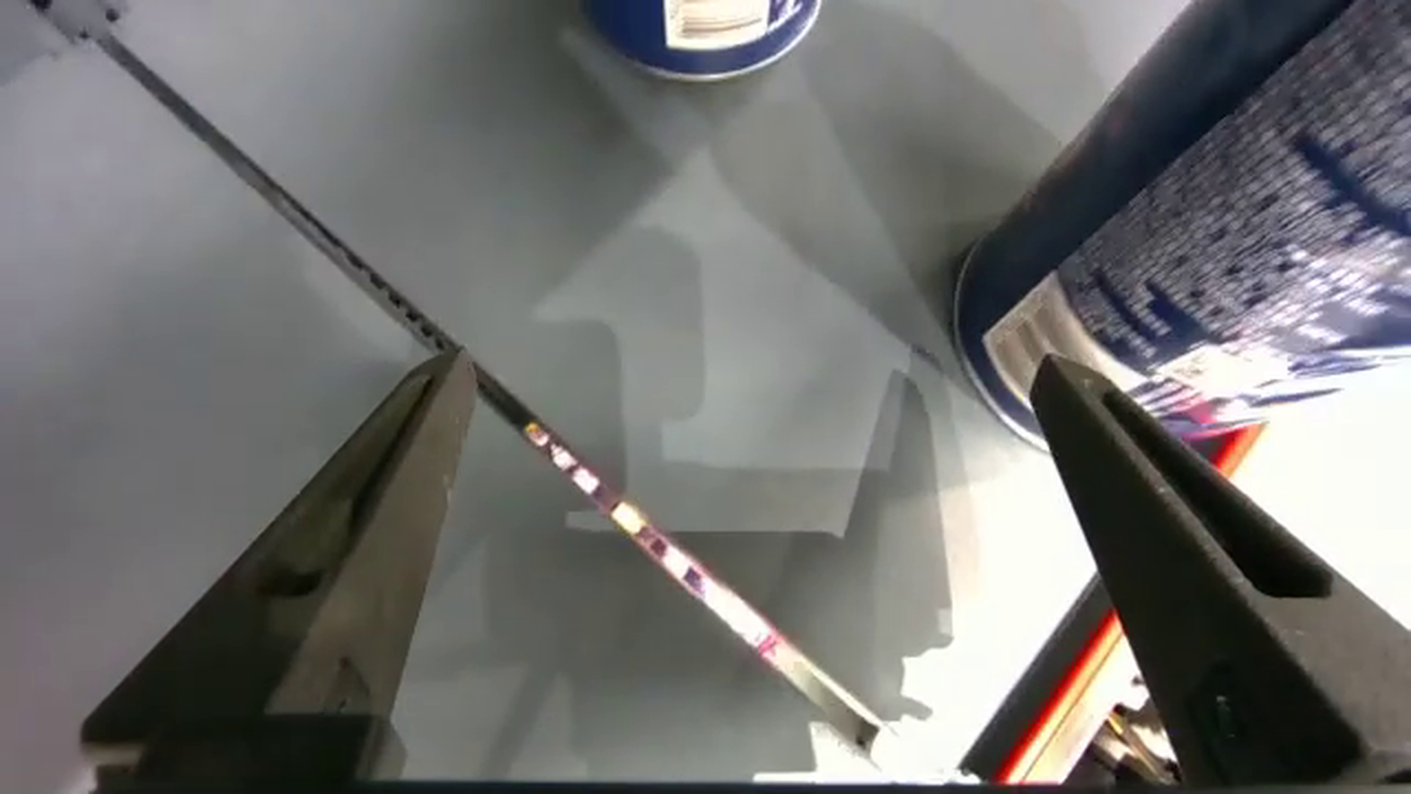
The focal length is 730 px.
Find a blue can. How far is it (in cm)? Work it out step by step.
Location: (697, 40)
Edge pixels: (607, 40), (799, 40)
Apparent size = 799 - 607 = 192 px
Actual size: about 4.9 cm
Depth = focal length * actual size / apparent size = 730 * 4.9 / 192 = 18.6 cm
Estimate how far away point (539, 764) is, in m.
0.149
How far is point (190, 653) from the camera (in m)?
0.068
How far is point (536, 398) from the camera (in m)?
0.169
